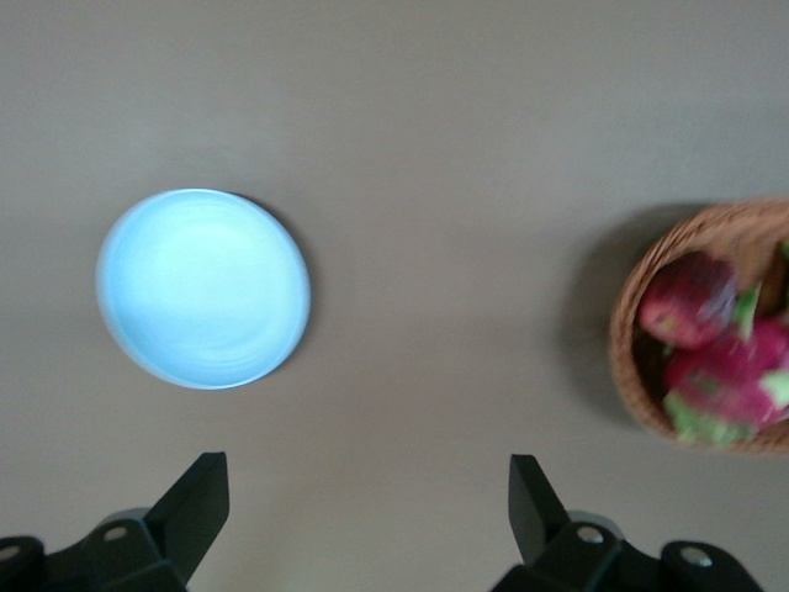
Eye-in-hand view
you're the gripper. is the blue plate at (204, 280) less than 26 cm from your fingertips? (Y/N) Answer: N
